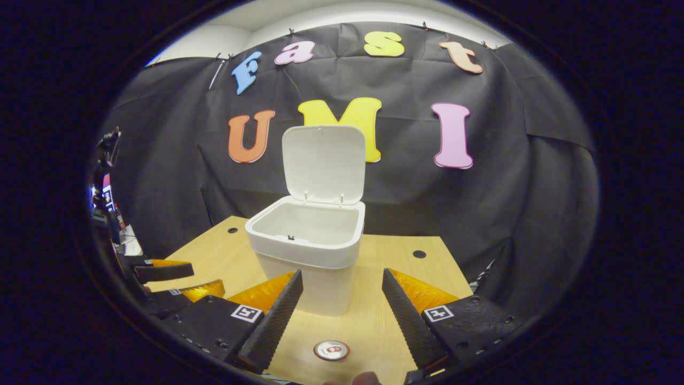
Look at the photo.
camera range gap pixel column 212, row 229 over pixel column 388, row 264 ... 12 cm
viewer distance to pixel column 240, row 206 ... 82 cm
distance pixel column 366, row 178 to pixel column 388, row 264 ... 37 cm
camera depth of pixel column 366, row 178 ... 65 cm
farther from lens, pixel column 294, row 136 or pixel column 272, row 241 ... Pixel column 294, row 136
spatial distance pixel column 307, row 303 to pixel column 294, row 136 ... 42 cm
